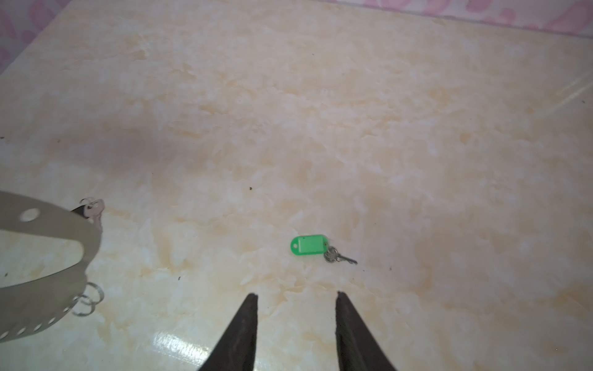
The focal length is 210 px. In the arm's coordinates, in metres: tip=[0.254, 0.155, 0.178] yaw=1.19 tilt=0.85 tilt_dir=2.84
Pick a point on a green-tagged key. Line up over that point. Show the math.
Green-tagged key: at (309, 245)
Where the gripper would land: (304, 286)
Offset right in the picture: about 0.008 m
Offset up in the picture: about 0.044 m
Picture right, in the arm's axes = (cos(yaw), sin(yaw)) = (cos(1.19), sin(1.19)) = (0.372, 0.928)
Picture up, in the arm's axes = (-sin(yaw), cos(yaw)) = (-0.928, 0.372)
Move = offset right * picture right + offset up * picture up = 0.008 * (0.372, 0.928) + 0.044 * (-0.928, 0.372) = (-0.038, 0.024) m
Target = tip + move = (0.254, 0.155) + (-0.038, 0.024) = (0.216, 0.179) m
Length of the move = sqrt((-0.038)^2 + 0.024^2) = 0.045 m
Lined up already (within 0.02 m)? 0.045 >= 0.02, so no
